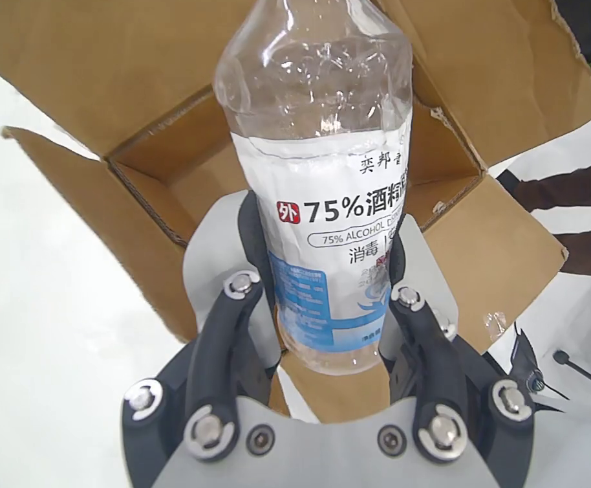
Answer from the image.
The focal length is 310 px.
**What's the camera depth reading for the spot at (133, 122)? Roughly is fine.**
Approximately 258 mm.

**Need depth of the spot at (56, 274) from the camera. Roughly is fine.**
Approximately 420 mm.

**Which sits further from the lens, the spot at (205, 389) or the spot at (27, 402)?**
The spot at (27, 402).

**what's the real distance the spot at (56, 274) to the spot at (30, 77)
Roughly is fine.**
Approximately 299 mm.

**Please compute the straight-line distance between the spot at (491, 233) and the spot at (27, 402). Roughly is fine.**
Approximately 608 mm.

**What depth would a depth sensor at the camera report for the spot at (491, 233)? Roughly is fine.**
Approximately 299 mm.

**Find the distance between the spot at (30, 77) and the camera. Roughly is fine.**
Approximately 197 mm.

